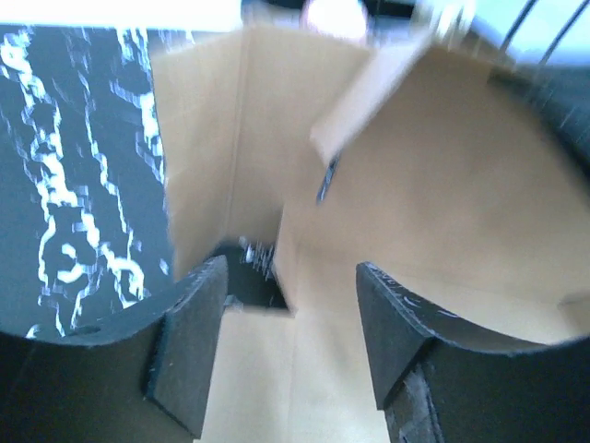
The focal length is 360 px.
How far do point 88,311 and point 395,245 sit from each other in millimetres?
239

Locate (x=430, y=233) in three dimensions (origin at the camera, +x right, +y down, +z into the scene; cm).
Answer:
(11.0, 0.7, 29.4)

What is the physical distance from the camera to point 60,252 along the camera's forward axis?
0.262m

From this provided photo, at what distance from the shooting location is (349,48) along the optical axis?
0.196m

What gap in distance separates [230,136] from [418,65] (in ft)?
0.394

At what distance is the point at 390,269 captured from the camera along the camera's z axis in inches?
12.62

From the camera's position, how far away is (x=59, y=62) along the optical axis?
0.412 meters

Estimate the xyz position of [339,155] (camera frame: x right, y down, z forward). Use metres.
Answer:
(0.030, -0.048, 0.250)

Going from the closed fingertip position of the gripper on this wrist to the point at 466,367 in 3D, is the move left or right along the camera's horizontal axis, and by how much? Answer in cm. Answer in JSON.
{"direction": "right", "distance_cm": 2.9}

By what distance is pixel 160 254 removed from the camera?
27.9 centimetres

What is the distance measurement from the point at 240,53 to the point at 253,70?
1.2 centimetres

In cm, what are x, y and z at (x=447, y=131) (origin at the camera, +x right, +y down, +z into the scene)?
(9.7, -6.0, 22.8)

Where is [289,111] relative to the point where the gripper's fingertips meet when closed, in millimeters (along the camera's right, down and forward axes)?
(-3, -90, 75)

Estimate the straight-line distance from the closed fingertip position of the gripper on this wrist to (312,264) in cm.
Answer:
15.7

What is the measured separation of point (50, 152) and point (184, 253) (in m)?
0.179

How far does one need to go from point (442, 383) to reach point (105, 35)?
56.8 cm

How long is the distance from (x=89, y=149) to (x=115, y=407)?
0.332 meters

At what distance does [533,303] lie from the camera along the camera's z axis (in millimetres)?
330

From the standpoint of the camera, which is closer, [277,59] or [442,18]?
[277,59]

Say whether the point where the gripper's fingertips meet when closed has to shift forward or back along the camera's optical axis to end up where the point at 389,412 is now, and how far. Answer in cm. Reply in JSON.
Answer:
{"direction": "back", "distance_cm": 4.9}

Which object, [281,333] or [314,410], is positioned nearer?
[314,410]

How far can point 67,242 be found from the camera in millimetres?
268

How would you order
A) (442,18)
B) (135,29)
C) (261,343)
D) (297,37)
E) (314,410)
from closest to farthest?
1. (297,37)
2. (314,410)
3. (261,343)
4. (135,29)
5. (442,18)

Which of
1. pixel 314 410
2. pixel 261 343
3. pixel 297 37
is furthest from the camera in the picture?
pixel 261 343

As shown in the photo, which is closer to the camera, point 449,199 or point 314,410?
point 314,410

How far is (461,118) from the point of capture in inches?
8.68

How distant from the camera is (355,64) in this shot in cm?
20.2
